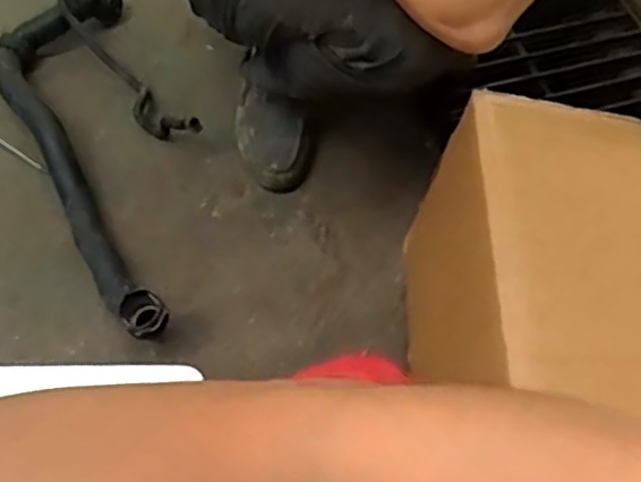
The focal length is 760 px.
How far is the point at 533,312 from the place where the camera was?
0.602 m

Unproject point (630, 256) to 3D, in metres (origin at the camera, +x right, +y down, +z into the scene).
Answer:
(0.262, 0.014, 0.655)

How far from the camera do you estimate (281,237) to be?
3.338 ft

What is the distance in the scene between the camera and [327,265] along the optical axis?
3.279 ft

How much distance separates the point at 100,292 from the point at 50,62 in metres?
0.418

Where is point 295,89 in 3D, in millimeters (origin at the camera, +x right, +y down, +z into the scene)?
(-32, -191, 962)

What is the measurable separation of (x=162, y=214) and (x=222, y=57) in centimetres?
29.9

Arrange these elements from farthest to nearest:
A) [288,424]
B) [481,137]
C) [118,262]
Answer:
1. [118,262]
2. [481,137]
3. [288,424]

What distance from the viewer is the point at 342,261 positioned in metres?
1.003

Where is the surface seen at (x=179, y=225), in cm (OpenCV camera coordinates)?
(-18.9, -2.1, 101.9)

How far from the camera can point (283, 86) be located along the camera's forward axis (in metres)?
1.017

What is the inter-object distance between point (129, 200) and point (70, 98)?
19.5cm

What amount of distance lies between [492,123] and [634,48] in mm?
724

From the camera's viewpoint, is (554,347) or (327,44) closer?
(554,347)

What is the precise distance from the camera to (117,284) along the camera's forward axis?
0.952m

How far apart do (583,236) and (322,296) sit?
407 millimetres

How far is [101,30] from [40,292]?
0.474m

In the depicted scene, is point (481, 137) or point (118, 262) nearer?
point (481, 137)

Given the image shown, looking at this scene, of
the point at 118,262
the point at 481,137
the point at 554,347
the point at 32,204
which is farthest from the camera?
the point at 32,204

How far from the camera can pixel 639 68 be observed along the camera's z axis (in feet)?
4.127

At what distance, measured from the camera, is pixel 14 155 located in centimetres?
112.6

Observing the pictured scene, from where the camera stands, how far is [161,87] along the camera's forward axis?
1178mm
